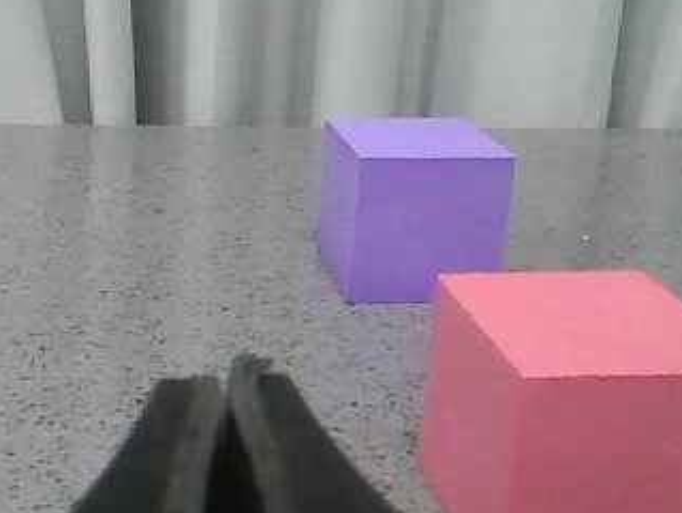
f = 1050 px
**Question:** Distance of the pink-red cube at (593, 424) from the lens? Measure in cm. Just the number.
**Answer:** 25

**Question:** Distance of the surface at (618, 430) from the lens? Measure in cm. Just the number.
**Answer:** 25

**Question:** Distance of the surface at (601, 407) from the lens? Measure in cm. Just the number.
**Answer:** 24

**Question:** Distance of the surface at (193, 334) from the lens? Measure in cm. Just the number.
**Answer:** 37

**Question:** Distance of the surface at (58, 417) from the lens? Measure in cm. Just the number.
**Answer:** 31

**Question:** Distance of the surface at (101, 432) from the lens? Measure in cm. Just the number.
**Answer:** 31

